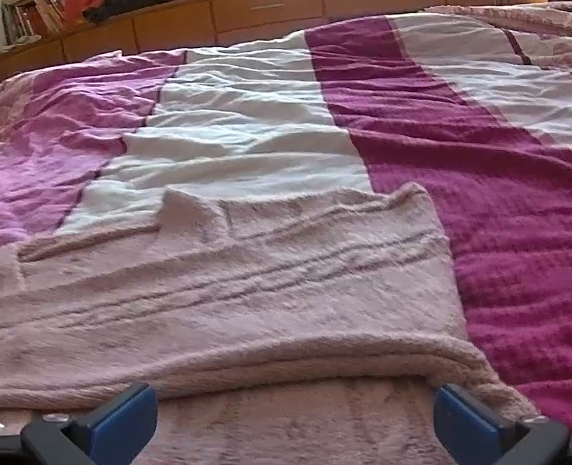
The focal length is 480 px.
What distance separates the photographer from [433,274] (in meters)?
0.241

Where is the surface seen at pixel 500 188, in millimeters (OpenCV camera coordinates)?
(157, -34, 335)

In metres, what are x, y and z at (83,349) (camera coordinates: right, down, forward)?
(-0.105, 0.059, 0.233)

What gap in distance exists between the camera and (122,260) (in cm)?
33.7

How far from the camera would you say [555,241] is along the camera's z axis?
26.7 centimetres

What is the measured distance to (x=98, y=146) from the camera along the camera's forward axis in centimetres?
69.9

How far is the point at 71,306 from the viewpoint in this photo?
274mm

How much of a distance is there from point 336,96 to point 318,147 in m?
0.228

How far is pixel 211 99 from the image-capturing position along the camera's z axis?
787mm

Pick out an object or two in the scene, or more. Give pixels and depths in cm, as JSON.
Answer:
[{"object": "cardigan", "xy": [197, 312], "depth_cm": 24.5}]

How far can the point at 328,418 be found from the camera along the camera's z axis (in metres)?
0.170

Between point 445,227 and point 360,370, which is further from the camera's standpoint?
point 445,227

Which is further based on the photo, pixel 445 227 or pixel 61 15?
pixel 61 15

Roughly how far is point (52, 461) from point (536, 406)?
16.4cm

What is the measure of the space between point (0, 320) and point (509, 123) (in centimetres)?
51.6

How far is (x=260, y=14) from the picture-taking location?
2.245 m

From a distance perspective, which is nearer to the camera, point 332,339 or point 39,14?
point 332,339

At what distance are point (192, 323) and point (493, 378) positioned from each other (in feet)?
0.472
